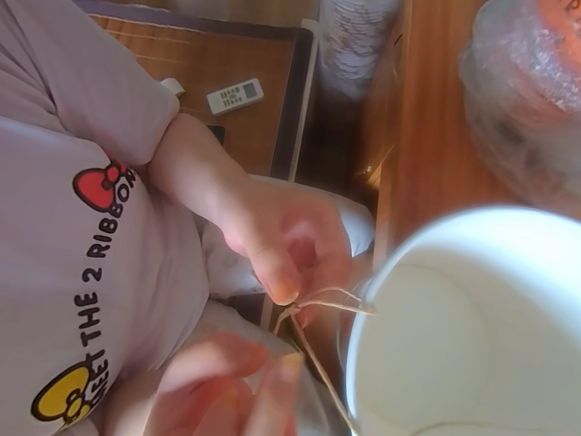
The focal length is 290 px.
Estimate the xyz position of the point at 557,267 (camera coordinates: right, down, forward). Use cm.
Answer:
(15.3, 2.8, 16.5)

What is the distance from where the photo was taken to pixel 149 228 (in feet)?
1.085

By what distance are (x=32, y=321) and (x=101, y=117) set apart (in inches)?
6.78

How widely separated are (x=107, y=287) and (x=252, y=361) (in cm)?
20.5

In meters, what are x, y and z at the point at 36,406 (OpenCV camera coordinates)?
(-0.182, 0.135, 0.206)

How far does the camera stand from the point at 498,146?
28.9cm

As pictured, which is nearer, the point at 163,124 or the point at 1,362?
the point at 1,362

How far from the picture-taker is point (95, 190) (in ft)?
0.807

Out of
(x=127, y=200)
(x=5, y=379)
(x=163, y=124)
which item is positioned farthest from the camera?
(x=163, y=124)

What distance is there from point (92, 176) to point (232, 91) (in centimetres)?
52.1

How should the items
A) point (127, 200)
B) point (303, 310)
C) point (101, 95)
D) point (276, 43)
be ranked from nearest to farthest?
1. point (303, 310)
2. point (101, 95)
3. point (127, 200)
4. point (276, 43)

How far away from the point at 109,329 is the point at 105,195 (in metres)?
0.126

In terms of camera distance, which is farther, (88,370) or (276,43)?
(276,43)

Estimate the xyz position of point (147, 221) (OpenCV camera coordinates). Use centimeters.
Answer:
(-16.2, 0.4, 32.5)

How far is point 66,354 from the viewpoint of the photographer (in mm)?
233

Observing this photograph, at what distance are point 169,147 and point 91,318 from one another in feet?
0.593

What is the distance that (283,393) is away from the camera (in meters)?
0.118

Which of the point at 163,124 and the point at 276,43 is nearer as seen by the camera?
the point at 163,124

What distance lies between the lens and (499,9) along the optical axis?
26.1 centimetres

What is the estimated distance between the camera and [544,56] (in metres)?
0.218

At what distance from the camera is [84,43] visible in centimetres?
21.9

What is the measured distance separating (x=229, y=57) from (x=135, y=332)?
673 millimetres

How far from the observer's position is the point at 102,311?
26.7 cm
